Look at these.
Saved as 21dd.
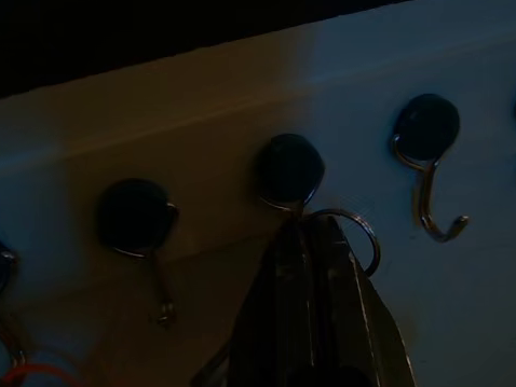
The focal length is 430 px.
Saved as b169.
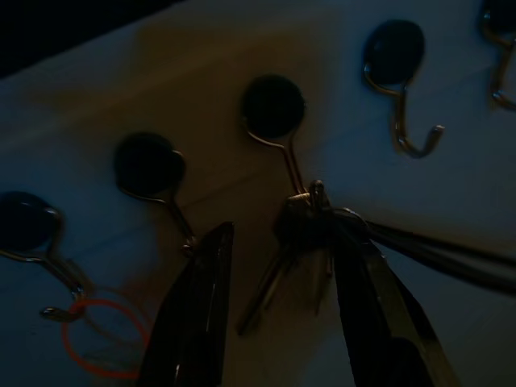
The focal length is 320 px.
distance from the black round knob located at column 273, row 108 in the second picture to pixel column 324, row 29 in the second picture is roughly 1.1 inches
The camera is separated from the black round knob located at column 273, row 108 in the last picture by 3.9 inches.
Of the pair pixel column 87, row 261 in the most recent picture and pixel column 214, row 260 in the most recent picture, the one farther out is pixel column 87, row 261 in the most recent picture.
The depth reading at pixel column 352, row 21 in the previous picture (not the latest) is 4.0 inches.
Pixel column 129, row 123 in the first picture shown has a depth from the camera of 3.8 inches.
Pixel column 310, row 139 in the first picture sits 4.2 inches from the camera.
